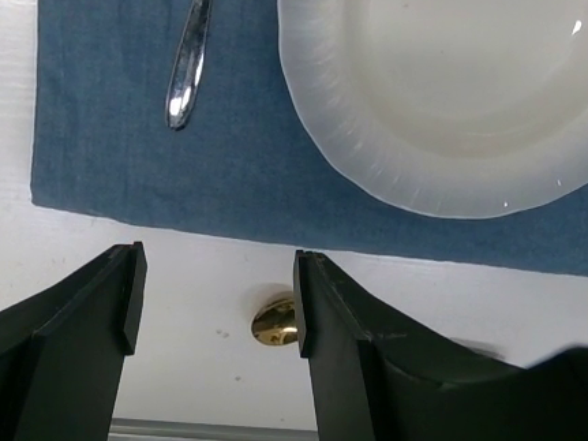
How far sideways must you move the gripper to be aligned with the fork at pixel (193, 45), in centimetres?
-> left by 1.9 centimetres
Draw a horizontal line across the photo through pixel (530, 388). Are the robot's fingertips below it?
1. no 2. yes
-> 1
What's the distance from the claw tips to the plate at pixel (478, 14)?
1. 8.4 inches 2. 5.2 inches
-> 1
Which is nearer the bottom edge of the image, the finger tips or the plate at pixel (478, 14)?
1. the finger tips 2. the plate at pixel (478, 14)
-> 1
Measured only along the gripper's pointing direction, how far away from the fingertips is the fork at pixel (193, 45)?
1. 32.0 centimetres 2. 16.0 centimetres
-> 2
